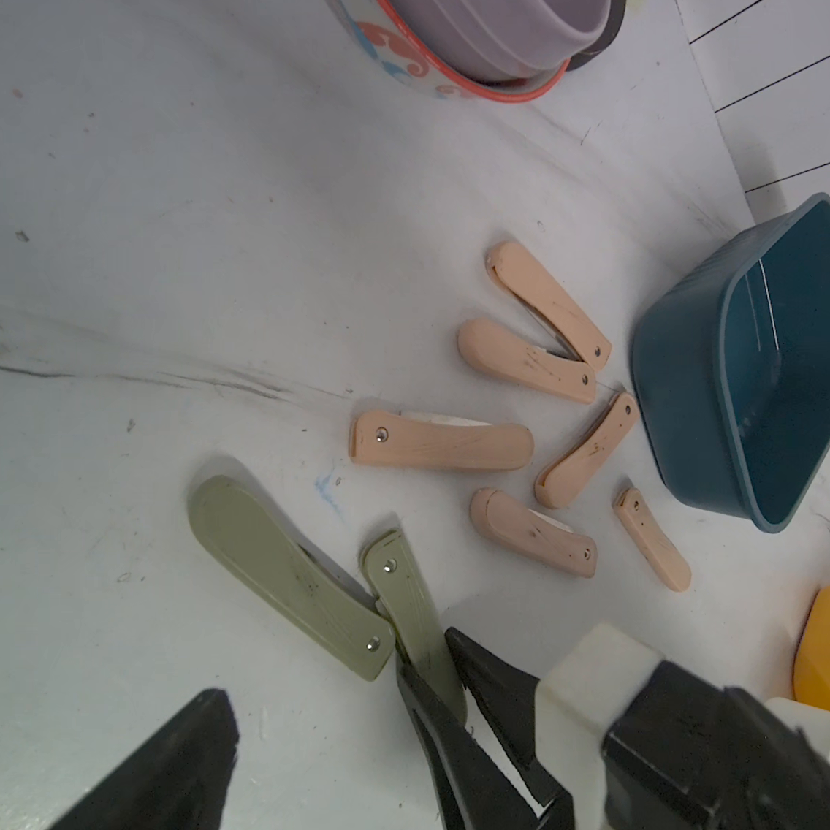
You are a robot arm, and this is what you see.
left/right distance from the fingertips to the bowl at pixel 379,32

1.1in to the left.

Along the viewing direction, how far away is the bowl at pixel 379,32?

6.6in.

